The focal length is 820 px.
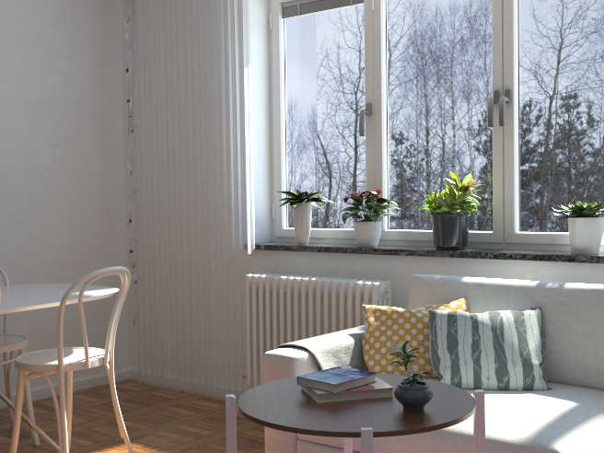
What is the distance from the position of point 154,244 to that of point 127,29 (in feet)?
4.77

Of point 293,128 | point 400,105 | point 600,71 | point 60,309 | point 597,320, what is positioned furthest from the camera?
point 293,128

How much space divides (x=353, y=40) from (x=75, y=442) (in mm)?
2592

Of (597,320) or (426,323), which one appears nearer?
(597,320)

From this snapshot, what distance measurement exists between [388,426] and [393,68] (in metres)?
2.87

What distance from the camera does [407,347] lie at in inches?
79.9

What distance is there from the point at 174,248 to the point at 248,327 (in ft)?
2.87

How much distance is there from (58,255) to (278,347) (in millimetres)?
2277

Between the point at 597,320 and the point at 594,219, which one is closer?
the point at 597,320

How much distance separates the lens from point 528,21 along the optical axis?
3921 millimetres

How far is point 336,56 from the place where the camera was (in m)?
4.65

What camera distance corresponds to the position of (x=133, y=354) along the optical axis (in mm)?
5474

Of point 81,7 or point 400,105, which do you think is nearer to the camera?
point 400,105

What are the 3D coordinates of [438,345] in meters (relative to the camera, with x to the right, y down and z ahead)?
(0.54, 0.47, 3.20)

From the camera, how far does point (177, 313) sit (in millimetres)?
5061

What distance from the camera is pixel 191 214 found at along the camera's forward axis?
496 centimetres

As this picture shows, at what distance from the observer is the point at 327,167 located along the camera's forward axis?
4715 mm

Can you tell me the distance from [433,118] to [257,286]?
4.29ft

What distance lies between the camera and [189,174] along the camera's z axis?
16.2 ft

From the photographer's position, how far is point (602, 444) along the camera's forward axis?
248 cm

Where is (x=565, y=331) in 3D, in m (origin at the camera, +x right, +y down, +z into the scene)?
(1.03, 0.41, 3.19)

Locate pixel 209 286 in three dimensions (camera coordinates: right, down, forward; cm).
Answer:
(-55, 36, 487)

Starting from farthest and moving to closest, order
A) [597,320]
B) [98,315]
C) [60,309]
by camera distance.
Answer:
[98,315]
[60,309]
[597,320]
